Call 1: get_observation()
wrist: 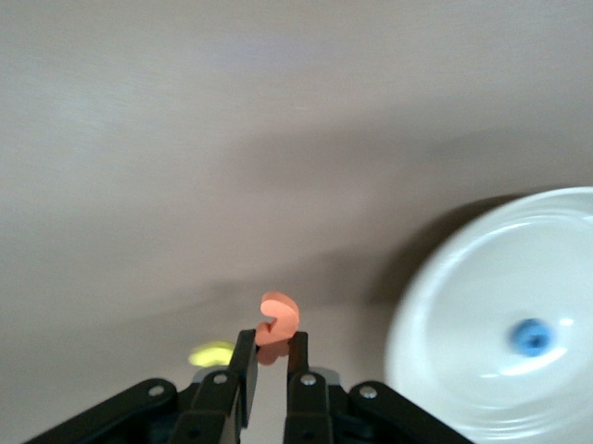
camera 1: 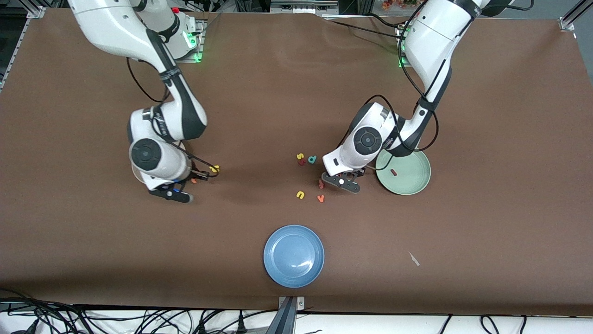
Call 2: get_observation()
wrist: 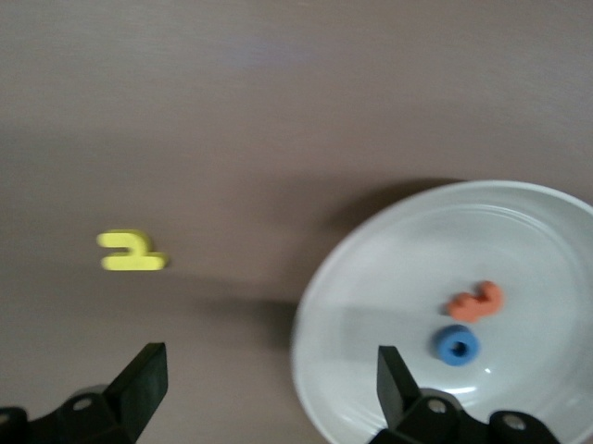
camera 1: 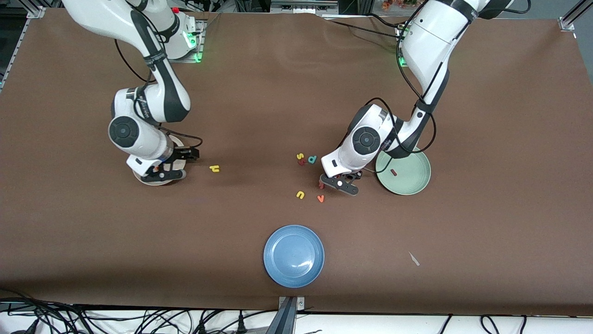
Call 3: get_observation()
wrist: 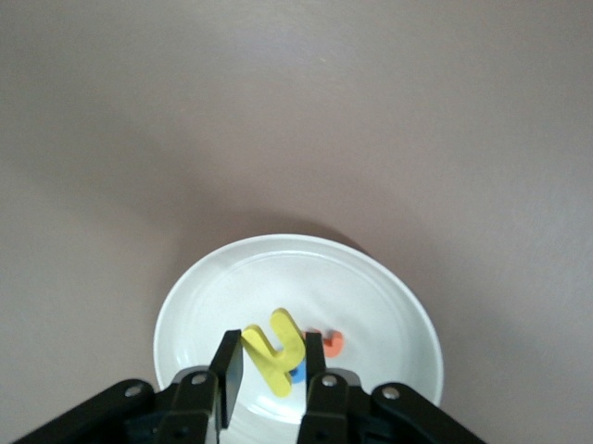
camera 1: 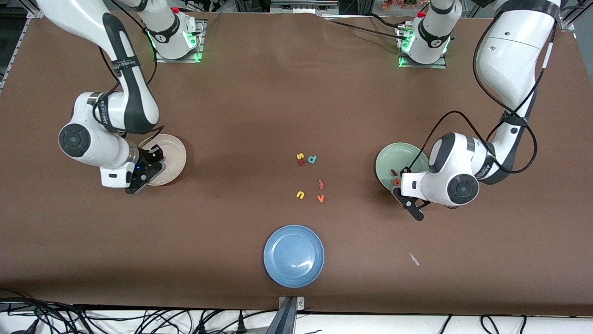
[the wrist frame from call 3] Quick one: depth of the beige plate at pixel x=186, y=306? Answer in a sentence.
I'd estimate 0.254 meters.
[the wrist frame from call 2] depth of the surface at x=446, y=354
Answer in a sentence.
The depth is 0.218 meters.
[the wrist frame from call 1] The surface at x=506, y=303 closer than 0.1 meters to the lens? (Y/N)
N
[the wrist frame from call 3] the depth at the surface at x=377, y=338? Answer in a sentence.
That's 0.250 meters.
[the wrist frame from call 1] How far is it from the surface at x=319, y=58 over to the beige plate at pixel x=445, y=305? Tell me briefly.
Straight line: 0.166 meters.
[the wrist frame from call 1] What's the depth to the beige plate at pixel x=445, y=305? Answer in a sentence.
It's roughly 0.225 meters from the lens.
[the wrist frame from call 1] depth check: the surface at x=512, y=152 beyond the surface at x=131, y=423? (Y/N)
Y
